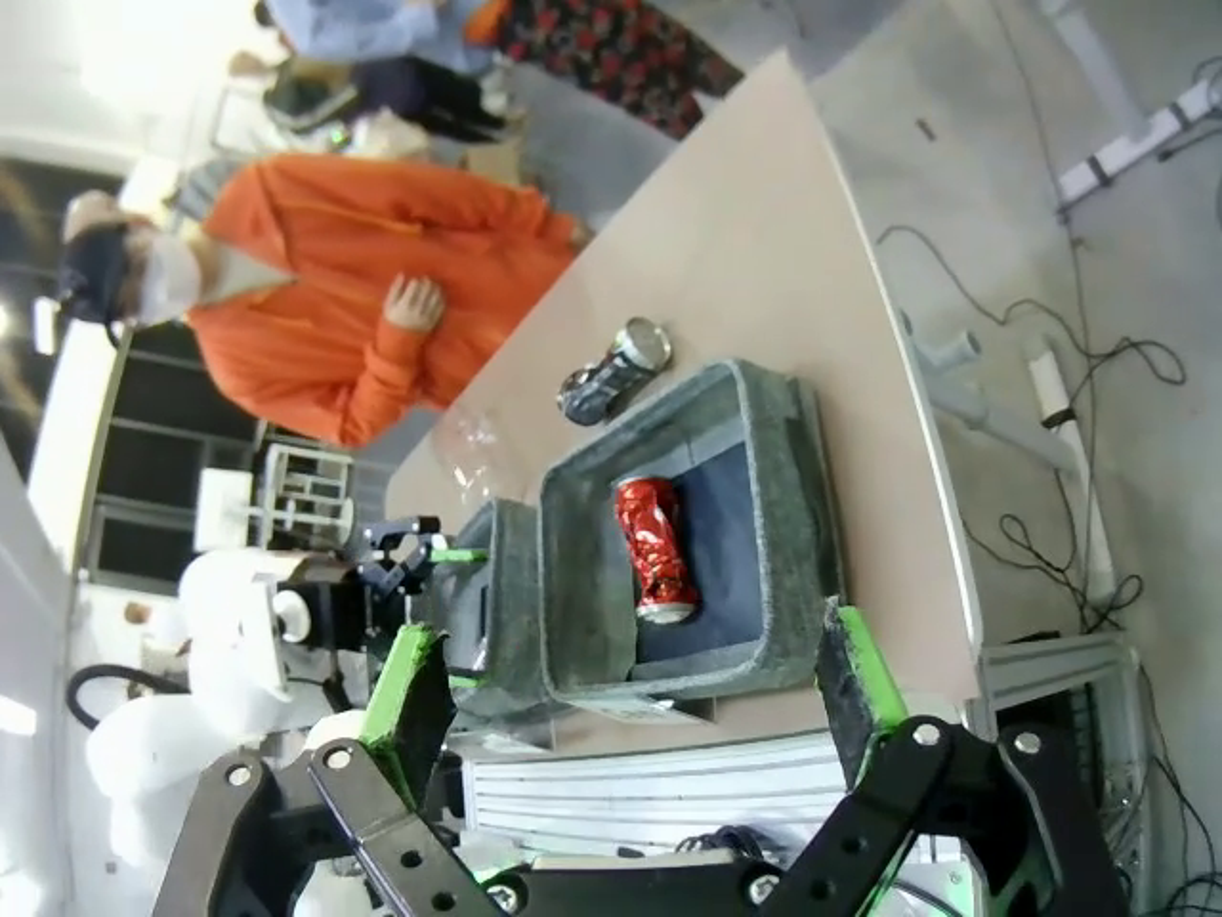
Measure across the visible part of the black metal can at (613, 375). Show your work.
Actual span ~ 13.8 cm
Endpoints: (567, 419), (663, 329)
Apparent span = sqrt((663 - 567)**2 + (419 - 329)**2) = 132 px
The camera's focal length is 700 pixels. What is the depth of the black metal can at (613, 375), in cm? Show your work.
Depth = focal length * actual span / apparent span = 700 * 13.8 / 132 = 73.2 cm
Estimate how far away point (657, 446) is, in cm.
61.7
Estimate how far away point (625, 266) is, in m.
0.768
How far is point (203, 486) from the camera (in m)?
4.885
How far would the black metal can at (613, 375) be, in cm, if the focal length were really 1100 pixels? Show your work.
Depth = focal length * actual span / apparent span = 1100 * 13.8 / 132 = 115.0 cm
